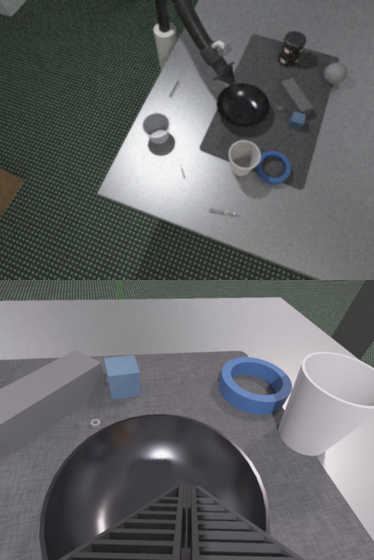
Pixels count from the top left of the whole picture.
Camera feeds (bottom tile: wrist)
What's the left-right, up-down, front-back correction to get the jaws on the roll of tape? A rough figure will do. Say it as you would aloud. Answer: right by seventy-eight millimetres, up by twenty millimetres and forward by two hundred twenty-three millimetres
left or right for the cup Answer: right
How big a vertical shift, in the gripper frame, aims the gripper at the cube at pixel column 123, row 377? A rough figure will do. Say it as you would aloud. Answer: up by forty-eight millimetres
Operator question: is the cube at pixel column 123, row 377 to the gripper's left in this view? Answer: yes
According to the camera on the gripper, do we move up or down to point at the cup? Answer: up
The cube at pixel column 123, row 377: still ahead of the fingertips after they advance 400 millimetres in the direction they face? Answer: no
